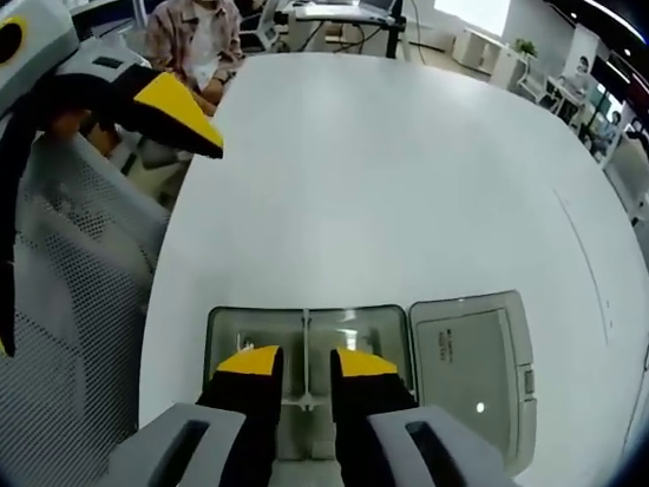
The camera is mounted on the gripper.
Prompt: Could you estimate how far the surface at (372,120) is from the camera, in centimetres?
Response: 31.9 centimetres

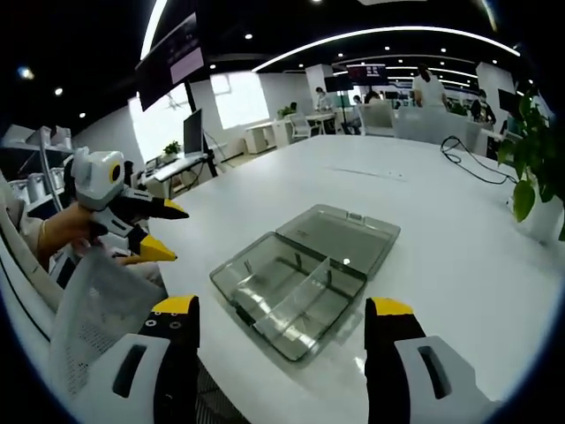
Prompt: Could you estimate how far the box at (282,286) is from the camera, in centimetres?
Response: 24.3 centimetres

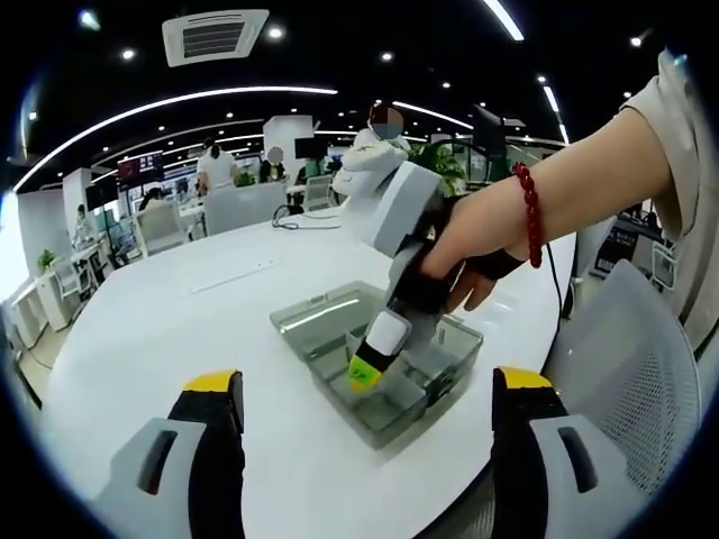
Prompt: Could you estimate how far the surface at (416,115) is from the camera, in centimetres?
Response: 485.6 centimetres

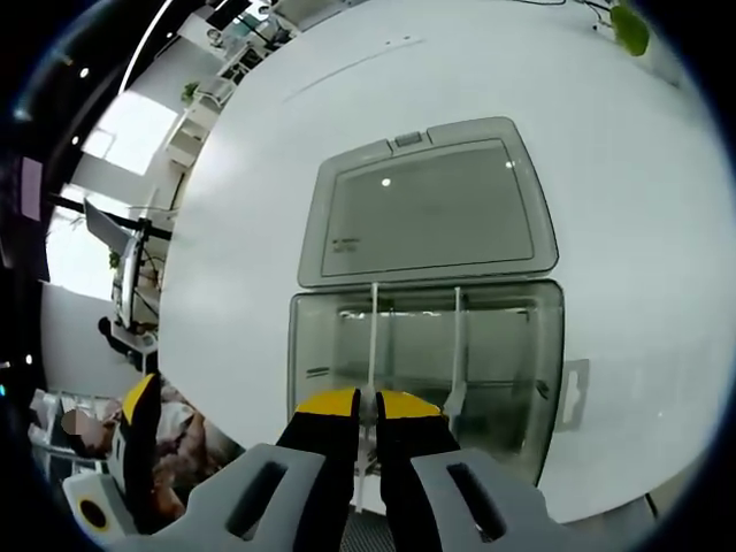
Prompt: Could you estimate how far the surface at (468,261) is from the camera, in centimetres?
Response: 12.4 centimetres

